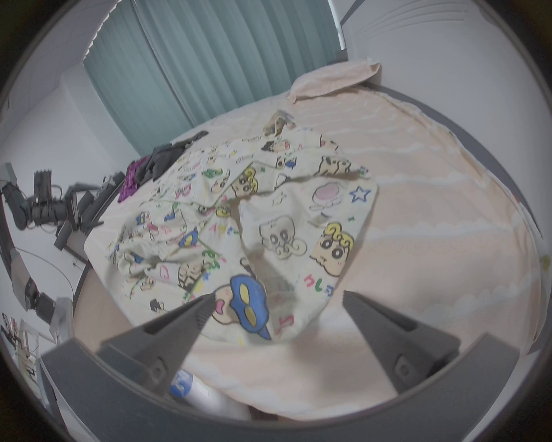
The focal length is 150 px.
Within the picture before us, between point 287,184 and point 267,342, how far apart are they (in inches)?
6.70

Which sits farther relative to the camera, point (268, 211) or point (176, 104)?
point (176, 104)

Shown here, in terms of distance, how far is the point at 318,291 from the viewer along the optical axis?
108 millimetres

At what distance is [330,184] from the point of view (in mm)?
171

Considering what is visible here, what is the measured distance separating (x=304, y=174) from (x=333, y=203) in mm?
51

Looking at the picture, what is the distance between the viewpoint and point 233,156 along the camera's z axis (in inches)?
12.21

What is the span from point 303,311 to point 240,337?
5.0 cm

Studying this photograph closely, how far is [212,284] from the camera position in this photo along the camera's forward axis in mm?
105

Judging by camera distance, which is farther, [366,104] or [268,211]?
[366,104]

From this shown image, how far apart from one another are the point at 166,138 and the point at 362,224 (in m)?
2.624

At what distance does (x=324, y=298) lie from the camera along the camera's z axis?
10.5cm

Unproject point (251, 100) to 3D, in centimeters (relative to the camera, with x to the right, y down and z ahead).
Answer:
(-25.0, -123.5, 126.6)

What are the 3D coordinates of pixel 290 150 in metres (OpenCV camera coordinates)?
(0.027, -0.129, 0.255)

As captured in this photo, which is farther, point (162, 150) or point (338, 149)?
point (162, 150)

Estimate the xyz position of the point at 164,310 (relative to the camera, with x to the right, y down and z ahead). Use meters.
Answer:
(-0.126, 0.102, 0.130)

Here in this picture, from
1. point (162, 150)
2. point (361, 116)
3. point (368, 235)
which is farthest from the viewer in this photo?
point (162, 150)

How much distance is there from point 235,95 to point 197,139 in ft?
3.418

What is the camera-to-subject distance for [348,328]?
8.8cm

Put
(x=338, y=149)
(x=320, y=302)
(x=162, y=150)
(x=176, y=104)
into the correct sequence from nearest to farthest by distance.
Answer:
(x=320, y=302)
(x=338, y=149)
(x=162, y=150)
(x=176, y=104)

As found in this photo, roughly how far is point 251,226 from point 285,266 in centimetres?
5.1

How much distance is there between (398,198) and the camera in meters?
0.136

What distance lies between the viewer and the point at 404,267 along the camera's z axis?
0.097 metres

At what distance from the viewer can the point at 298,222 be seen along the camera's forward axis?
0.150m
